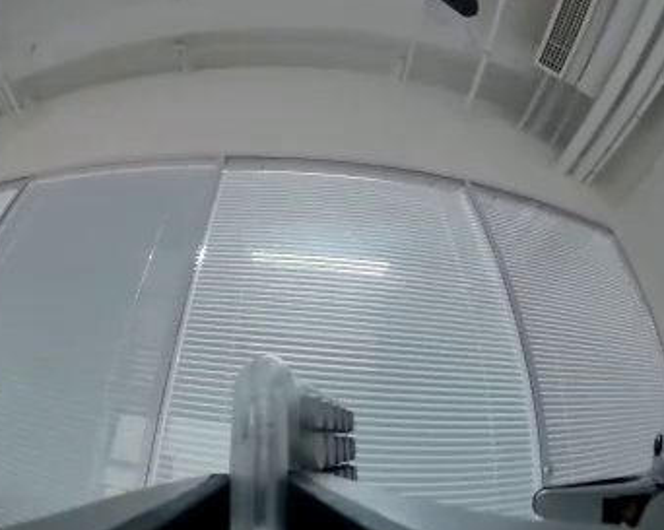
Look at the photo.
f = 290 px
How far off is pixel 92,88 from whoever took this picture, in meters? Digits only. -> 1.536
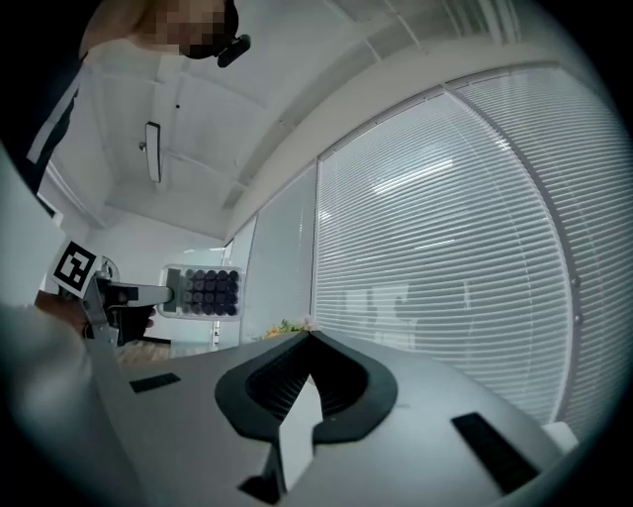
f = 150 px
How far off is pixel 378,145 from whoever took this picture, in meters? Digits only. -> 0.681
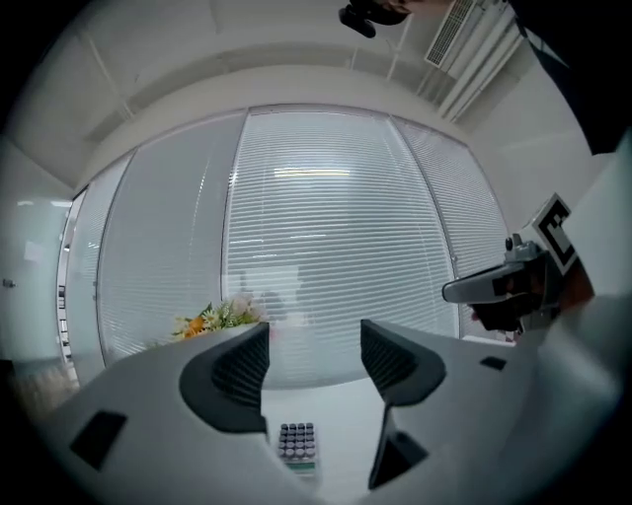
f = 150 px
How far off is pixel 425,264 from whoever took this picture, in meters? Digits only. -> 0.585
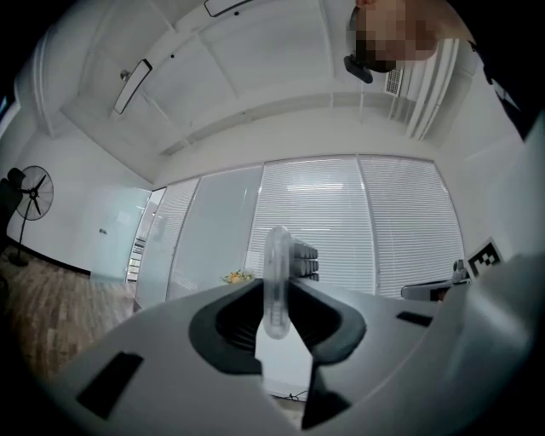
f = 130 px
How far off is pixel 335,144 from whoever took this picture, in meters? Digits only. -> 1.210
